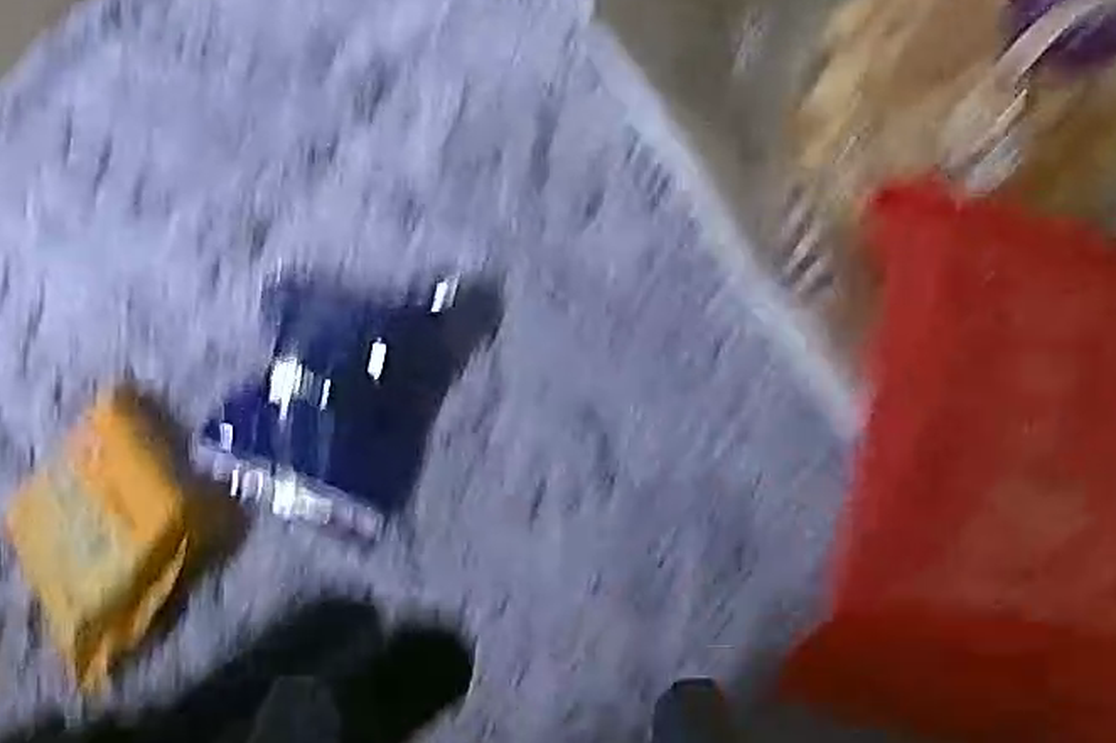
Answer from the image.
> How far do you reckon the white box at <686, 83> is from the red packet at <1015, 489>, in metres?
0.140 metres
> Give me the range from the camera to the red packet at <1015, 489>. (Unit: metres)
0.134 metres
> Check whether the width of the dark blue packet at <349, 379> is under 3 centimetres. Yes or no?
No
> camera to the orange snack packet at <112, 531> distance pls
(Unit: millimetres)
327 millimetres
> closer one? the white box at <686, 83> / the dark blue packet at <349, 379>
The white box
